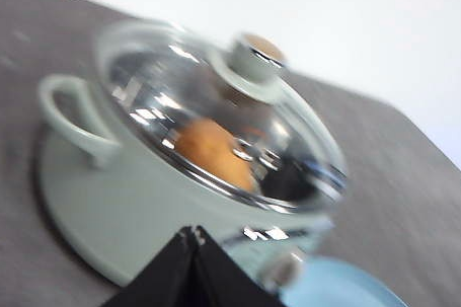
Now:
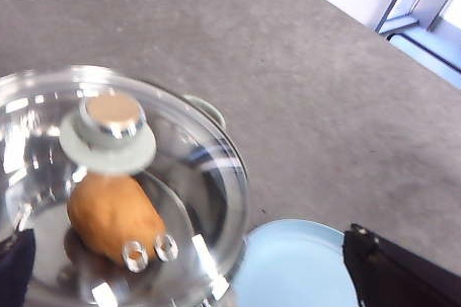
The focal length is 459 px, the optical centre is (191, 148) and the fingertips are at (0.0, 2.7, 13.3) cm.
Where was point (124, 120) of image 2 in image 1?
[268, 54]
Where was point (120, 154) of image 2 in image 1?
[252, 84]
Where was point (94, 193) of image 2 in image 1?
[203, 130]
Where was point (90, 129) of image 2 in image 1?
[244, 48]
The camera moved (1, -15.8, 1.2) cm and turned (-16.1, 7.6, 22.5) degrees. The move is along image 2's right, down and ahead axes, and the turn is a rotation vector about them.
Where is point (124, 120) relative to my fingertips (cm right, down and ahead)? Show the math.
In image 1: (268, 54)
Lens distortion: small
Without the rotation = (268, 54) rotated by (16.1, -7.6, -22.5) degrees = (140, -101)
Shift in y = -101 - 120 = -221 px
Pixels from centre = -101 - 148 = -249 px
Depth = (focal length * move down - pixels from centre * move ahead) / shift = (459 * (-15.8) - (-249) * 1.2) / (-221) = (-7252.2 - (-298.8)) / (-221) = -6953.4 / (-221) = 31.5 cm
Right of the camera = (x - centre x) * depth / focal length = (124 - 191) * 31.5 / 459 = -4.6 cm
Down from the camera = (y - centre y) * depth / focal length = (120 - 148) * 31.5 / 459 = -1.9 cm
From the fingertips = (right, down, depth) - fingertips = (-4.6, -1.9, 31.5) - (0.0, 2.7, 13.3) = (-4.6, -4.6, 18.2) cm
Between the fingers? no
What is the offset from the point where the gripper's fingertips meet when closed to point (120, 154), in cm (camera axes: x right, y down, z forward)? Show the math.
In image 1: (252, 84)
Lens distortion: small
Without the rotation = (252, 84) rotated by (16.1, -7.6, -22.5) degrees = (136, -61)
Shift in y = -61 - 154 = -215 px
Pixels from centre = -61 - 148 = -209 px
Depth = (focal length * move down - pixels from centre * move ahead) / shift = (459 * (-15.8) - (-209) * 1.2) / (-215) = (-7252.2 - (-250.8)) / (-215) = -7001.4 / (-215) = 32.6 cm
Right of the camera = (x - centre x) * depth / focal length = (120 - 191) * 32.6 / 459 = -5.0 cm
Down from the camera = (y - centre y) * depth / focal length = (154 - 148) * 32.6 / 459 = 0.4 cm
From the fingertips = (right, down, depth) - fingertips = (-5.0, 0.4, 32.6) - (0.0, 2.7, 13.3) = (-5.0, -2.3, 19.3) cm
Between the fingers? no
